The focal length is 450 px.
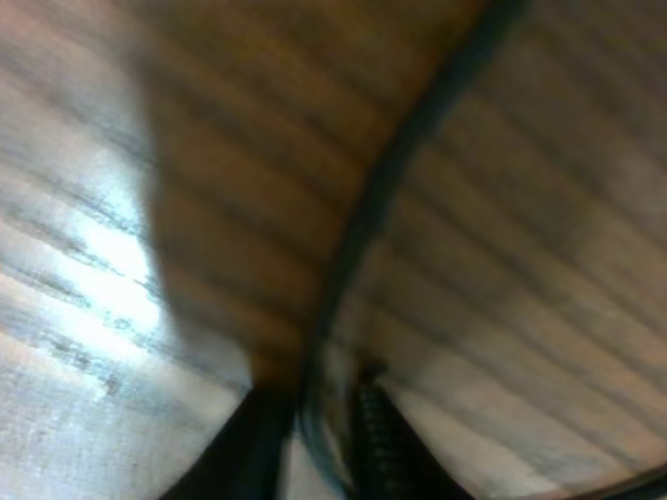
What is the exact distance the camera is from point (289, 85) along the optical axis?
0.220 feet

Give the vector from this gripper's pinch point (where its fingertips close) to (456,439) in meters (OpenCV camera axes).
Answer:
(0.033, 0.010, 0.010)

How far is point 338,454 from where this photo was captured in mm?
103

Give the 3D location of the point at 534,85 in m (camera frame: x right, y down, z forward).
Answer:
(0.031, -0.025, 0.071)

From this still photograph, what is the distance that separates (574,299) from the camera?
0.296 ft

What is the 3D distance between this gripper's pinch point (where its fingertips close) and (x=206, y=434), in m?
0.025

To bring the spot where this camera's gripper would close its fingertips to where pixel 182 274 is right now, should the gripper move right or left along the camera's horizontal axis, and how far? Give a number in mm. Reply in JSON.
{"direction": "left", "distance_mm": 22}

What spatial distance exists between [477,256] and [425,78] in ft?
0.109

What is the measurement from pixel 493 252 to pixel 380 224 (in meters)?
0.022

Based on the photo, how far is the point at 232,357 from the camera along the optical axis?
0.292 ft

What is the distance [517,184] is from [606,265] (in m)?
0.027

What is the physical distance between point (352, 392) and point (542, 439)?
1.96 inches

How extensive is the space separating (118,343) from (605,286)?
0.095 m

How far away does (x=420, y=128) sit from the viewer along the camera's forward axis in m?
0.072

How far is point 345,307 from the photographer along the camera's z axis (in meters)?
0.086

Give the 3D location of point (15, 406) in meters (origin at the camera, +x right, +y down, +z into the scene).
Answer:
(-0.065, 0.032, 0.089)

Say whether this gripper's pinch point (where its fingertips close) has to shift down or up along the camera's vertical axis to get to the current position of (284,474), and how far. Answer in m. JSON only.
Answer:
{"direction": "down", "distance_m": 0.018}

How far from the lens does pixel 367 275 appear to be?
0.083 m

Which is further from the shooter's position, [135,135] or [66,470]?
[66,470]

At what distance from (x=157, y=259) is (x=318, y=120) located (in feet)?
0.120

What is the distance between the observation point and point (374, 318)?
8.8 centimetres

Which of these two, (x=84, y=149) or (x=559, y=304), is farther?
(x=559, y=304)

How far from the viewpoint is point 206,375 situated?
0.090 metres

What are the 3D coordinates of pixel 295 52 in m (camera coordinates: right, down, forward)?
(-0.006, -0.029, 0.065)
